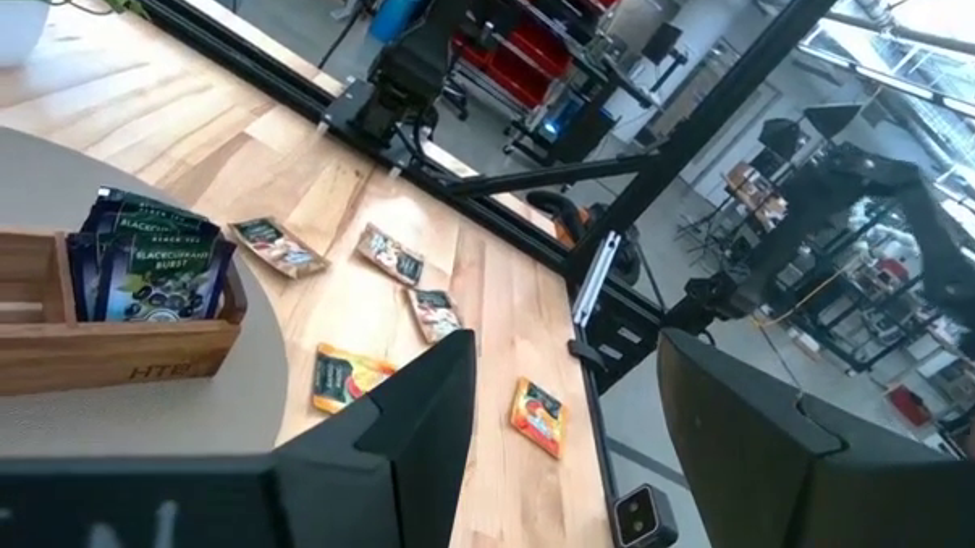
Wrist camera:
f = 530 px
<question>Would lining up on the brown wooden tray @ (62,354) mean heading right? Return a boolean.</question>
<answer>false</answer>
<question>Forward distance along the approach axis, fingertips to the dark blue blackcurrant tea sachet?</question>
<answer>17.6 centimetres</answer>
<question>The dark blue blackcurrant tea sachet, left or right of the fingertips, and how much?</question>
<answer>left: 21.7 centimetres</answer>
<question>How far is the brown wooden tray in front of your fingers, counting only the gripper's forward direction?</question>
<answer>13.7 centimetres</answer>
